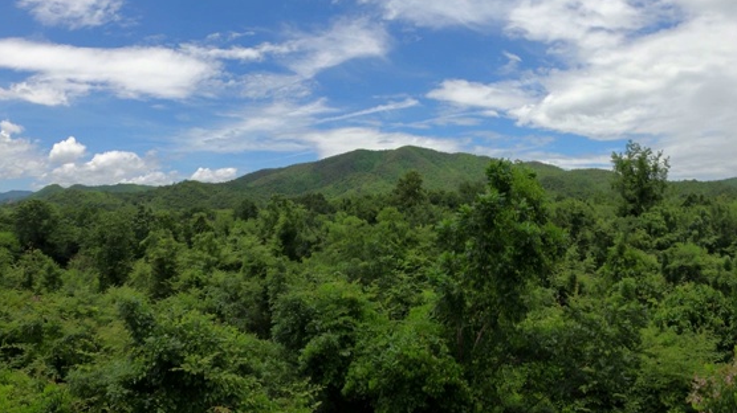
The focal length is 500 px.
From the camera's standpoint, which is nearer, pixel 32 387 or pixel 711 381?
pixel 711 381

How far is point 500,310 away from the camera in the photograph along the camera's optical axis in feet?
37.8

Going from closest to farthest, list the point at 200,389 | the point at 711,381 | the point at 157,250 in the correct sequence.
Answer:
the point at 711,381 < the point at 200,389 < the point at 157,250

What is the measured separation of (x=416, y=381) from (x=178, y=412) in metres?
5.29

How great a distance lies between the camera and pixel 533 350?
12.5 metres

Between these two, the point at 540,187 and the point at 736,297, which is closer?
the point at 540,187

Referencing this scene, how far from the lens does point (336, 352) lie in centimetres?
1512

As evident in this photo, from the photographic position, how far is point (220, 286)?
2811 centimetres

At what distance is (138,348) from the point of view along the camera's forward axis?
11263 mm

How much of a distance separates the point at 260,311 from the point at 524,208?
15.9 meters

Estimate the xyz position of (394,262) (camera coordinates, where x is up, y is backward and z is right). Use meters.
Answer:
(-3.08, -27.60, 1.43)

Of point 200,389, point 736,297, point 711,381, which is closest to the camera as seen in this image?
point 711,381

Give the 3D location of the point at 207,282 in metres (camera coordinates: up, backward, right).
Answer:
(-4.65, -31.13, -9.81)

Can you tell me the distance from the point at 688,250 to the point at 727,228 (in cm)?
2579

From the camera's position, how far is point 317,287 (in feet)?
62.1

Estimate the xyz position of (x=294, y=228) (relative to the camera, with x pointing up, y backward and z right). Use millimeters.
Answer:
(-1750, -40600, -5876)

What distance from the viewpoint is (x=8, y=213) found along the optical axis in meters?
73.6

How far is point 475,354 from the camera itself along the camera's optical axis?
1244 centimetres

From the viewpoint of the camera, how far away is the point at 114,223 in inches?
1792

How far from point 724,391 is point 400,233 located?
29128 millimetres

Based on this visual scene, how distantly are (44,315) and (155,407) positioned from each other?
35.9 feet

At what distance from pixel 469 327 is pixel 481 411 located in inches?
75.1

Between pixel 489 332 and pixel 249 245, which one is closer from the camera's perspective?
pixel 489 332
